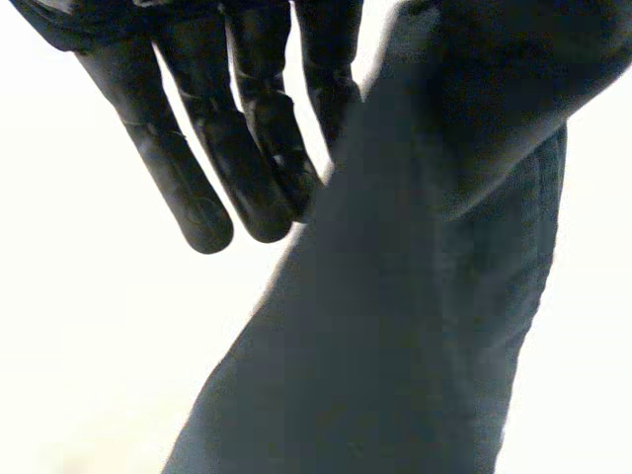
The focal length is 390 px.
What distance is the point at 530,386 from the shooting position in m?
0.45

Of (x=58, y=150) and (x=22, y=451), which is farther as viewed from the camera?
(x=58, y=150)

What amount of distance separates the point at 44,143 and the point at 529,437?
2.315 feet

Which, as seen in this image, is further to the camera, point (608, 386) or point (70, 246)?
point (70, 246)

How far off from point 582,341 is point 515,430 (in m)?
0.14

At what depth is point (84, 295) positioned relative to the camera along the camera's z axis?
0.52m

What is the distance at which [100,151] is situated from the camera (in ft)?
1.84

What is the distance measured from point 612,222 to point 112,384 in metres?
0.81

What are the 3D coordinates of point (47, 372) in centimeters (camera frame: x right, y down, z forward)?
(-34.1, 16.8, 48.7)

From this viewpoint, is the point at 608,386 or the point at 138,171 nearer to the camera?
the point at 608,386

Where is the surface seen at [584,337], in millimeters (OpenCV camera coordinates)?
(320, 116, 460)

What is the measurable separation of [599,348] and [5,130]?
31.63 inches

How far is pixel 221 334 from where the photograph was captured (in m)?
0.55

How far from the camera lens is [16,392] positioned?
0.47 m

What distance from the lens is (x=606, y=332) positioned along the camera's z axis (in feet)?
1.44

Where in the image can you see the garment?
(395, 315)

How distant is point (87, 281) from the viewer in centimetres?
52.1

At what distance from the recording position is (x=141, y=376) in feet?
1.68
